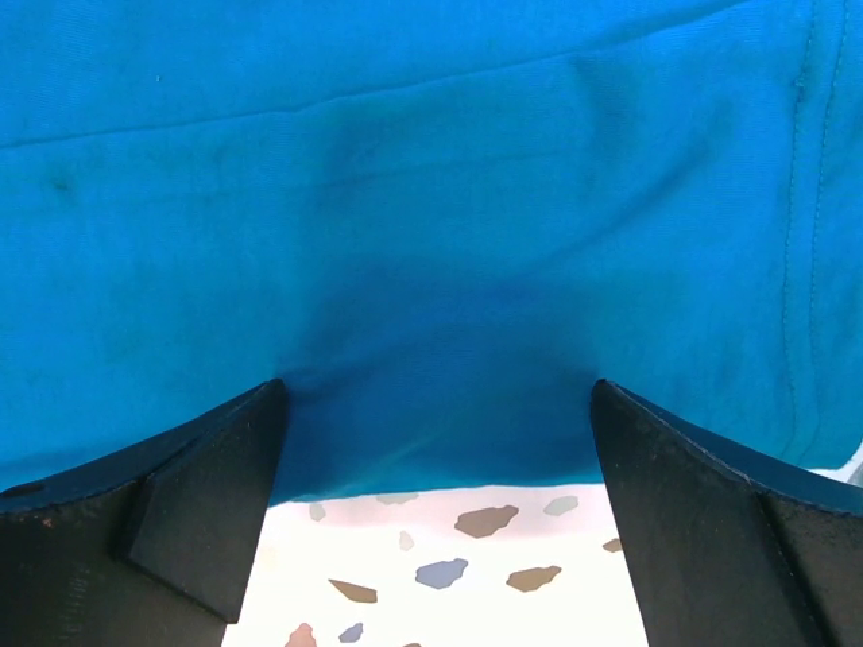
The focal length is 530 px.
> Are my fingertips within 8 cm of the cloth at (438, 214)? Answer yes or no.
yes
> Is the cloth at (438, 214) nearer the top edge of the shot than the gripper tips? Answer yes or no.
yes
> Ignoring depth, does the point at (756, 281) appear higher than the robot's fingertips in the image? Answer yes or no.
yes
